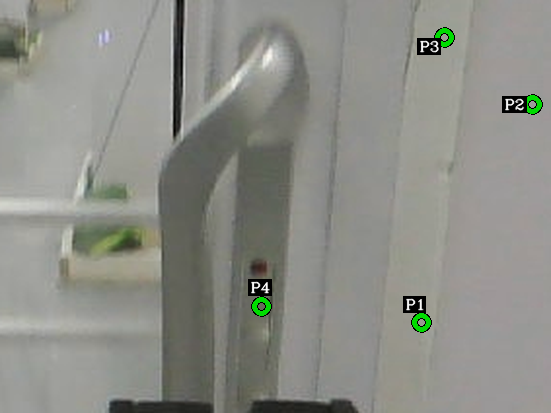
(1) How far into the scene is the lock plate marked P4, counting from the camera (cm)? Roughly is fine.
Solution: I'd estimate 50cm.
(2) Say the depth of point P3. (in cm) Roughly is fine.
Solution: Estimated at 47cm.
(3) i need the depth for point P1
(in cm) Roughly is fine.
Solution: Close to 53cm.
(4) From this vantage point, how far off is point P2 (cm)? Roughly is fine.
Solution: Approximately 48cm.
